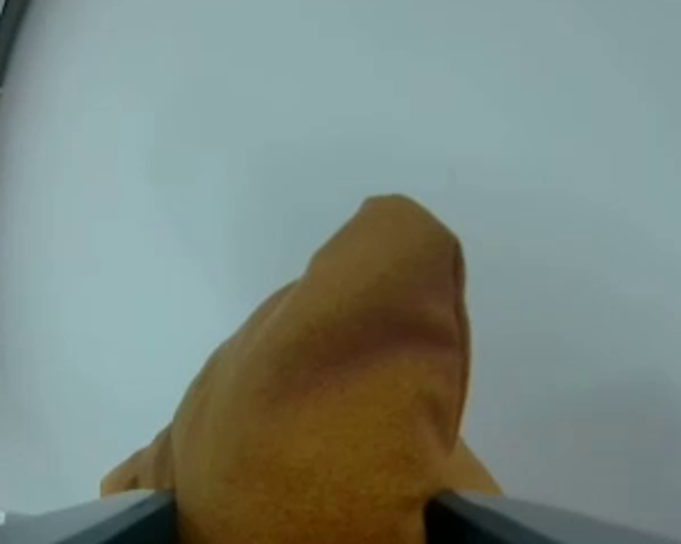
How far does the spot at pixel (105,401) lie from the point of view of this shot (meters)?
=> 0.73 meters
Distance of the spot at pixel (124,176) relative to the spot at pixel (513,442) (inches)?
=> 30 inches
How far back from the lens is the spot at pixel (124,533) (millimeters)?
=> 50 millimeters
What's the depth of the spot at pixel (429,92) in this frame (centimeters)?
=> 35 centimeters
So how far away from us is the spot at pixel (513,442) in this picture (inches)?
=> 14 inches
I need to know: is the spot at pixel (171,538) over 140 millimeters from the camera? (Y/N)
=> N
